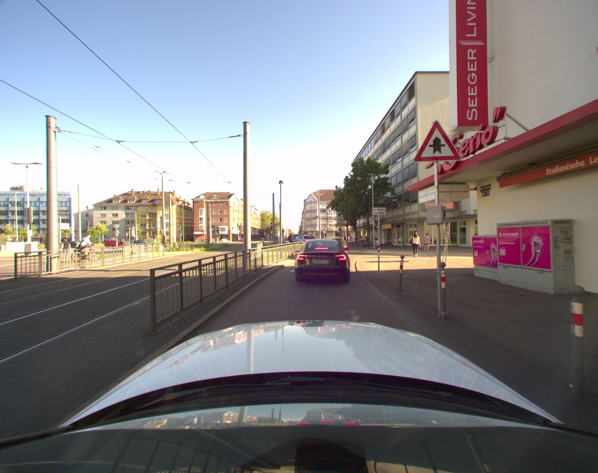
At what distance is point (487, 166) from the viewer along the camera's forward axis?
6.29 m

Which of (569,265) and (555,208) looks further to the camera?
(555,208)

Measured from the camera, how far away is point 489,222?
24.5 ft

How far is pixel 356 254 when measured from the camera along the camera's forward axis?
1755 cm

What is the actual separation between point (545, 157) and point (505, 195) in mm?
1449

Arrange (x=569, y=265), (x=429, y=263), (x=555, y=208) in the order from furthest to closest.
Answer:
(x=429, y=263)
(x=555, y=208)
(x=569, y=265)

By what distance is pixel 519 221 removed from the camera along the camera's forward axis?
5.88 metres

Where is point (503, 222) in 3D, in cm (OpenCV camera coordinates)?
(575, -37, 640)

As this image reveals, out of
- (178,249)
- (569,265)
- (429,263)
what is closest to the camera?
(569,265)

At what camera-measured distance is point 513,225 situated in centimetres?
607

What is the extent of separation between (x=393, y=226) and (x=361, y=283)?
27.9 metres

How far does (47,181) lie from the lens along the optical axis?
30.2ft

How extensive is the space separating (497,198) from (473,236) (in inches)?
52.4

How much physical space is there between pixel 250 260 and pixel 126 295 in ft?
12.2

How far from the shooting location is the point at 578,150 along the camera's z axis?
4.90 meters

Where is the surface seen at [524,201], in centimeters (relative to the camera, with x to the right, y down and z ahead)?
(625, -95, 633)

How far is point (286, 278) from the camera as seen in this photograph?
8.15 m

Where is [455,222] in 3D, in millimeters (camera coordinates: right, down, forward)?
(19770, -1630, 28975)

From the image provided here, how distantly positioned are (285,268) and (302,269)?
11.8 ft

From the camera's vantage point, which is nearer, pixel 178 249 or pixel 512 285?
pixel 512 285

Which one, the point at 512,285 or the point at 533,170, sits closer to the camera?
the point at 533,170

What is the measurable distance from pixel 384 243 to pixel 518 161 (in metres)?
31.3

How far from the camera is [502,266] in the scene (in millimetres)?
6434
